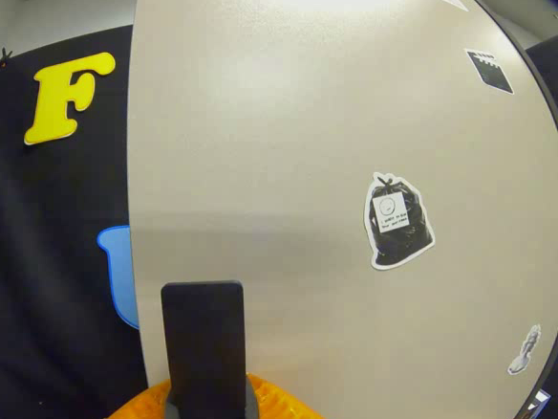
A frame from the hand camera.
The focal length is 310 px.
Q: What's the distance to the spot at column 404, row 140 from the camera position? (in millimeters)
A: 156 mm.
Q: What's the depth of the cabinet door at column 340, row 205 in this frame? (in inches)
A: 5.7 in.
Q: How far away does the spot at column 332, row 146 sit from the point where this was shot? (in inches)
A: 5.8 in.
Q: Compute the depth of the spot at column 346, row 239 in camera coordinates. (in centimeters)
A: 14.3 cm.
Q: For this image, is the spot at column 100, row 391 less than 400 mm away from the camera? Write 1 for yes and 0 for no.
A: 0
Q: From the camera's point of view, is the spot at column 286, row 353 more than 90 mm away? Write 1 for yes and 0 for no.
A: 1
